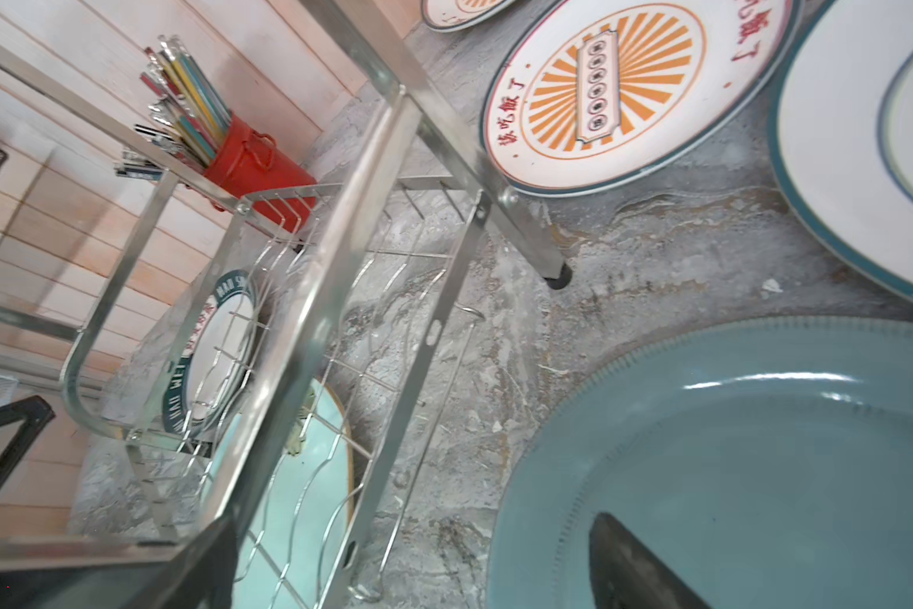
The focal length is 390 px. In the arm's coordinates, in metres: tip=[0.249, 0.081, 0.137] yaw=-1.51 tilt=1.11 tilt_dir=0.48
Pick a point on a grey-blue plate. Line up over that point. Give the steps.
Grey-blue plate: pixel (789, 485)
Where the gripper would land: (571, 536)
Offset right in the picture: about 0.078 m
Offset up in the picture: about 0.014 m
Picture right, in the arm's axes = (cos(yaw), sin(yaw)) = (cos(-1.51), sin(-1.51)) = (0.061, -0.998)
Picture up, in the arm's axes = (-sin(yaw), cos(yaw)) = (0.998, 0.061)
Move = offset right * picture right + offset up * picture up = 0.078 * (0.061, -0.998) + 0.014 * (0.998, 0.061) = (0.019, -0.077) m
New position = tip + move = (0.249, 0.081) + (0.019, -0.077) = (0.268, 0.004) m
Length of the move = sqrt(0.019^2 + (-0.077)^2) = 0.079 m
Lined up before moving (within 0.02 m)? 0.079 >= 0.02, so no
